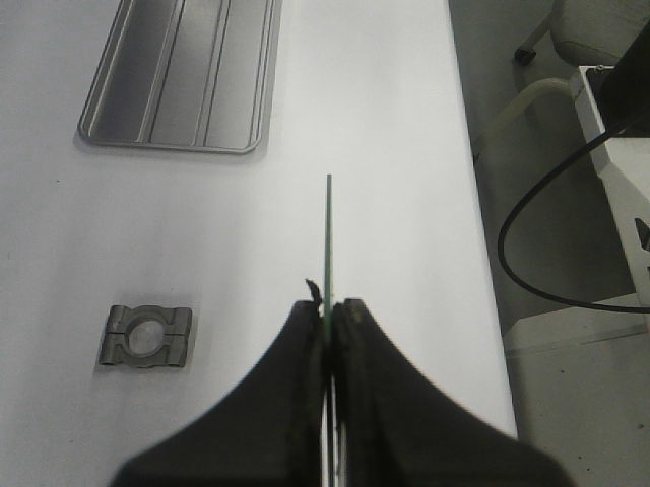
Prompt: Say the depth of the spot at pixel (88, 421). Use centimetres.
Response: around 30.9 centimetres

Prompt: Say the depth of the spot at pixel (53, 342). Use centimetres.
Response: around 33.0 centimetres

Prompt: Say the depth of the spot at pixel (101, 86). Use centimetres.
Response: around 43.2 centimetres

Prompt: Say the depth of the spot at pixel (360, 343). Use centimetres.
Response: around 9.9 centimetres

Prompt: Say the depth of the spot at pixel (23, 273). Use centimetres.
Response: around 35.1 centimetres

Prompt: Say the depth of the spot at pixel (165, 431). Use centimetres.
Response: around 30.9 centimetres

